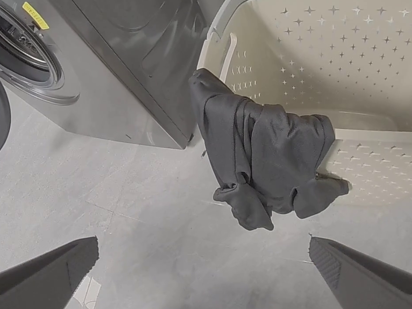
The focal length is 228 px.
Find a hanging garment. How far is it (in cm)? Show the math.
Location: (264, 157)
Opposite edges: (207, 156), (332, 126)
Size in the image = √((332 - 207)² + (156 - 126)²) = 129 px
True size ≈ 14.1 cm
Depth = focal length × true size / size in the image = 228 × 14.1 / 129 = 24.9 cm
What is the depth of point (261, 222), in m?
0.359
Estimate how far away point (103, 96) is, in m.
0.474
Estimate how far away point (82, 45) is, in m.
0.333
